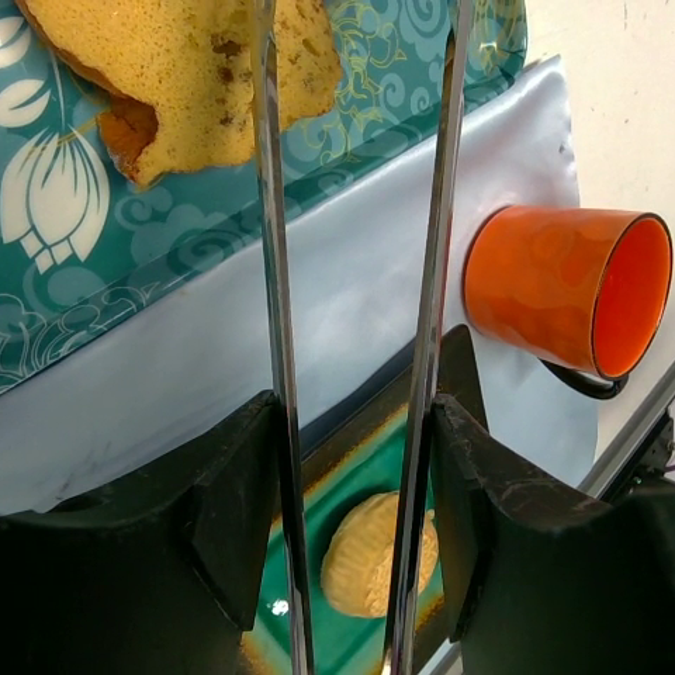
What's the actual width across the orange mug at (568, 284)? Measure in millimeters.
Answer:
113 mm
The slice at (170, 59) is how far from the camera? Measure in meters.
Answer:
0.159 m
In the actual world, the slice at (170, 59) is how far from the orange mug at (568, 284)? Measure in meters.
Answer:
0.197 m
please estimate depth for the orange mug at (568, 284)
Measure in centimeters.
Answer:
26.9 cm
